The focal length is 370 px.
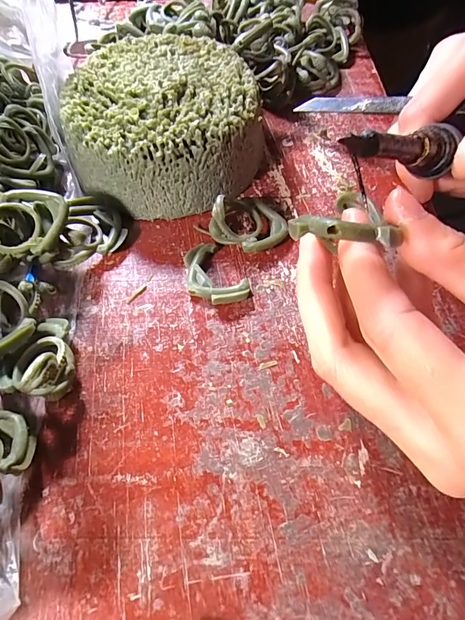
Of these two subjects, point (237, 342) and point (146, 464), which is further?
point (237, 342)

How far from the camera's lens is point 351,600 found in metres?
0.127

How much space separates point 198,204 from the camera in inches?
7.40

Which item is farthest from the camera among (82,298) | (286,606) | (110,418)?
(82,298)

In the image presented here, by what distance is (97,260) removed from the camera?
181 millimetres

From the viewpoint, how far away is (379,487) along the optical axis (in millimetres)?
141

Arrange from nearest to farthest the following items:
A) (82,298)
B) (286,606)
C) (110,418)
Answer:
(286,606) → (110,418) → (82,298)

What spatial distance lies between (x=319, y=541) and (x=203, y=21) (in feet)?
0.850

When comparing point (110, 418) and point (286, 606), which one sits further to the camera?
point (110, 418)

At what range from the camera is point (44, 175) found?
18.6 cm

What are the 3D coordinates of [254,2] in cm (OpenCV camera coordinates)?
(1.5, -22.0, 24.6)

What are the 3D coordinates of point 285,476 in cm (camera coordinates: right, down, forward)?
(1.9, 6.0, 14.1)

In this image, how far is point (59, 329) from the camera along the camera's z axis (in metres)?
0.152

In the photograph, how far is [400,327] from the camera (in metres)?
0.105

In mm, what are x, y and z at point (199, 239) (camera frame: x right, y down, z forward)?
(-18, -37, 188)

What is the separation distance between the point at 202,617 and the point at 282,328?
10.2 cm

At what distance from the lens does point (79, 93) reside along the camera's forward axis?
0.567ft

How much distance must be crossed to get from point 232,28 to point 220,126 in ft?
0.489

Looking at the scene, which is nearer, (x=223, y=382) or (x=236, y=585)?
(x=236, y=585)

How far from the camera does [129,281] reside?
176 millimetres

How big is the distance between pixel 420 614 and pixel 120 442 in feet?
0.363

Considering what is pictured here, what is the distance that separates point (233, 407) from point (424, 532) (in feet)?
0.246

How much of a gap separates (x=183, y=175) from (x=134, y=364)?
0.091 metres
